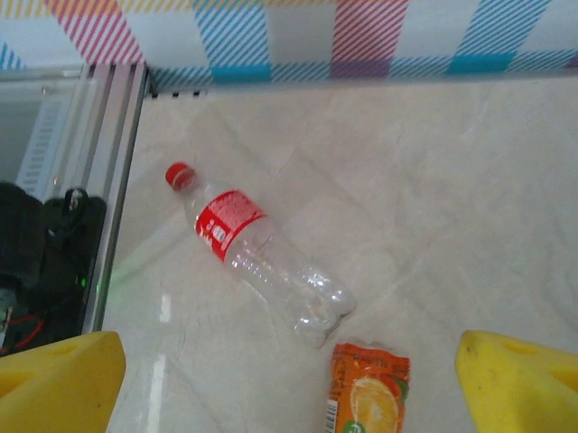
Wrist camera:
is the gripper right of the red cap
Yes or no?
yes

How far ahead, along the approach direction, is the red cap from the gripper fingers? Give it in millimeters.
The red cap is 295 millimetres ahead.

